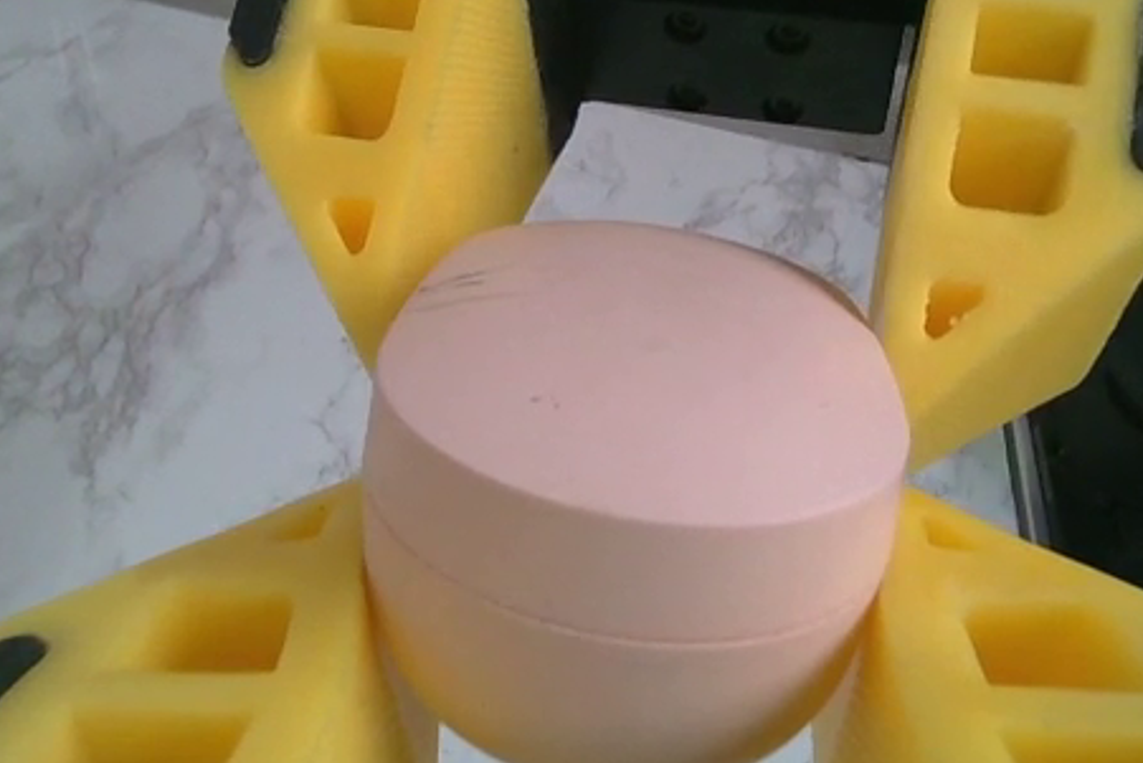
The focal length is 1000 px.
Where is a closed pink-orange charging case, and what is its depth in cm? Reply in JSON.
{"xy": [634, 495], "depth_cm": 6.0}
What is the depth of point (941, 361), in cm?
8.5
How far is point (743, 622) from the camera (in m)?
0.061
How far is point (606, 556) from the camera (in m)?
0.060
